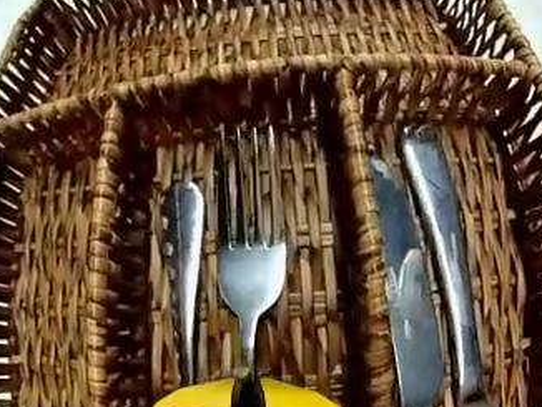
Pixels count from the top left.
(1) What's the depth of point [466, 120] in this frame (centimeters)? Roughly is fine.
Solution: 14 cm
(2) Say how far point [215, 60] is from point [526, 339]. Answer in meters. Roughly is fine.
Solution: 0.20 m
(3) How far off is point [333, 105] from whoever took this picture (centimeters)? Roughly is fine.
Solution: 12 cm
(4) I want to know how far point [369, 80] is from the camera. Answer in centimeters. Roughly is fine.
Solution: 12 cm
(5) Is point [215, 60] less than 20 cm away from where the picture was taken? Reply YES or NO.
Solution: YES
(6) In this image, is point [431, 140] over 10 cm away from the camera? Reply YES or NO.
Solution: YES
